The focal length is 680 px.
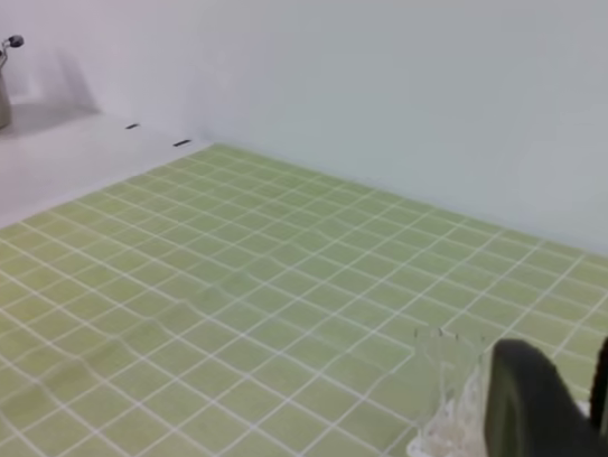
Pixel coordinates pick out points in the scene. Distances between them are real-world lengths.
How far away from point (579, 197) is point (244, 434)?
451 millimetres

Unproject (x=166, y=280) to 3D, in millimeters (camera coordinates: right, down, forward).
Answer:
(-146, 55, 721)

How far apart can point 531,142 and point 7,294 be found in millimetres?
579

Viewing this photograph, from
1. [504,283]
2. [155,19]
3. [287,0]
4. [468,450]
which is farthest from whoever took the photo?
[155,19]

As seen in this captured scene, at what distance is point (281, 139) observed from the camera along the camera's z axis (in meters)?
1.01

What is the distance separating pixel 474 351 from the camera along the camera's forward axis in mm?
591

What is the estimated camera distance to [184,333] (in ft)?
2.08

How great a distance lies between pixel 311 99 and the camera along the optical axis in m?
0.94

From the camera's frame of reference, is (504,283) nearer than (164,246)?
Yes

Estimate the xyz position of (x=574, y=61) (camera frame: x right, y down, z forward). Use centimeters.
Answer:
(27.0, -16.6, 68.7)

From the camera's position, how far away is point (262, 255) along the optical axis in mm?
761

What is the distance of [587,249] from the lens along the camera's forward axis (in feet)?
2.46

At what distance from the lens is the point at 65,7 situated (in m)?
1.26

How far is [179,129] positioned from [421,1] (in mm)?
532

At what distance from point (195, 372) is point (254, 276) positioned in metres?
0.17

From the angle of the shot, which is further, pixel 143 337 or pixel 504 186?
pixel 504 186

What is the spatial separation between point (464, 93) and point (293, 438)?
1.496 ft

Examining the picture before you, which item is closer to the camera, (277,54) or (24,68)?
(277,54)

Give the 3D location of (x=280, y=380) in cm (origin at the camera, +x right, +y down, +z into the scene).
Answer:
(-2.0, 12.7, 56.7)

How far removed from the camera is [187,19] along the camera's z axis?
1.05 m

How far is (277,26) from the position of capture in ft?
3.06

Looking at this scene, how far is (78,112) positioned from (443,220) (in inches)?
31.89

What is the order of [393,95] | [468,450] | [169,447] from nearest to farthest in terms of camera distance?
1. [468,450]
2. [169,447]
3. [393,95]
